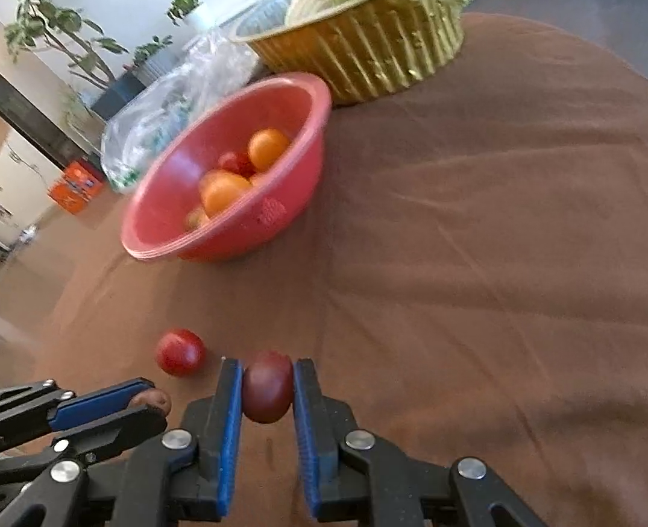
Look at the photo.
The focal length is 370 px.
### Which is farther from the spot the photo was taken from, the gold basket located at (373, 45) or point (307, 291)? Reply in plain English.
When the gold basket located at (373, 45) and point (307, 291) are compared by camera distance, the farther is the gold basket located at (373, 45).

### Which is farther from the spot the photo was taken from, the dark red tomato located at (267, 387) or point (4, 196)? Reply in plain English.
When the dark red tomato located at (267, 387) and point (4, 196) are compared by camera distance, the farther is point (4, 196).

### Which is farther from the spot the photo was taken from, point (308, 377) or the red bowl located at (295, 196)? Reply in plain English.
When point (308, 377) and the red bowl located at (295, 196) are compared by camera distance, the farther is the red bowl located at (295, 196).

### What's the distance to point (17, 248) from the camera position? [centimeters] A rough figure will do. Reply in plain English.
Point (17, 248) appears at a camera distance of 371 centimeters.

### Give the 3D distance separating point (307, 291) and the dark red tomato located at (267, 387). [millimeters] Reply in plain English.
The real-world distance between point (307, 291) and the dark red tomato located at (267, 387) is approximately 106 millimeters.

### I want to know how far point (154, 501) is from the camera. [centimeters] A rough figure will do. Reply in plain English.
From the lens, point (154, 501) is about 5 centimeters away.

